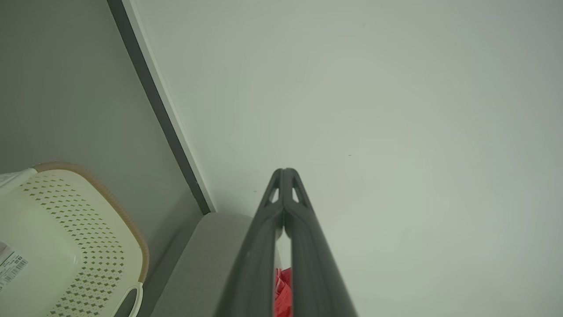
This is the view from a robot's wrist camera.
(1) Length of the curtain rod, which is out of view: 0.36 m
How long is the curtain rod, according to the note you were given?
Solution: 0.36 m
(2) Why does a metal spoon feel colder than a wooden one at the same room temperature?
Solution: Metal conducts heat away from your skin faster than wood does.
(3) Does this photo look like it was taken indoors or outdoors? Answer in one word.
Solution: Indoors
(4) For this photo, is the basket located at <66, 237> or the surface at <82, 60> closer to the camera? Tell me briefly.
Solution: That's the basket located at <66, 237>.
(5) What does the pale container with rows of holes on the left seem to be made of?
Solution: It seems to be made of plastic.
(6) In this picture, how far from the camera is the surface at <221, 71>? Roughly is fine. Tell me briefly.
Solution: It's roughly 0.56 metres from the lens.
(7) How far into the scene is the surface at <220, 272>, counting from the camera? Roughly is fine. Tell me briefly.
Solution: 0.57 metres or so.
(8) Compute the depth difference, the surface at <72, 135> minus the surface at <49, 184>. Roughly is fine. Tell me briefly.
Solution: Around 0.14 metres, I think.
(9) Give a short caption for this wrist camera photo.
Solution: Gripper near a perforated basket
